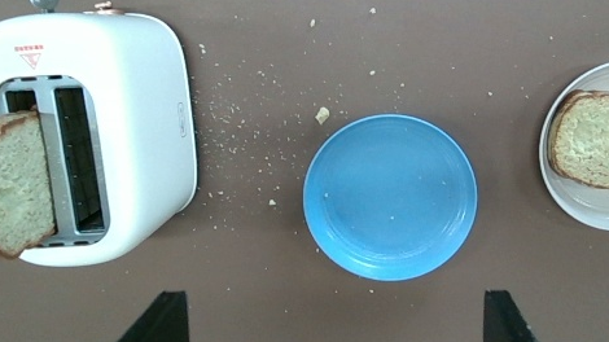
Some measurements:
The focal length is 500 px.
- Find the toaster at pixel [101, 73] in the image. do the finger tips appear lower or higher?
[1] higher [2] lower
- [2]
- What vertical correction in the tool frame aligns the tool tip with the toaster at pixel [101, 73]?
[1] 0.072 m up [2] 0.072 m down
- [1]
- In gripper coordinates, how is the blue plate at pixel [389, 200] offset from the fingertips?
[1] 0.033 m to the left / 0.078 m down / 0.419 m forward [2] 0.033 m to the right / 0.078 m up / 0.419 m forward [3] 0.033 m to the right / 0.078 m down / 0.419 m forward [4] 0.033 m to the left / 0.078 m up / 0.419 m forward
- [3]
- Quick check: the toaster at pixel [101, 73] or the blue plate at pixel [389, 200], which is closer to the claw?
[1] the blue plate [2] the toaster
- [2]
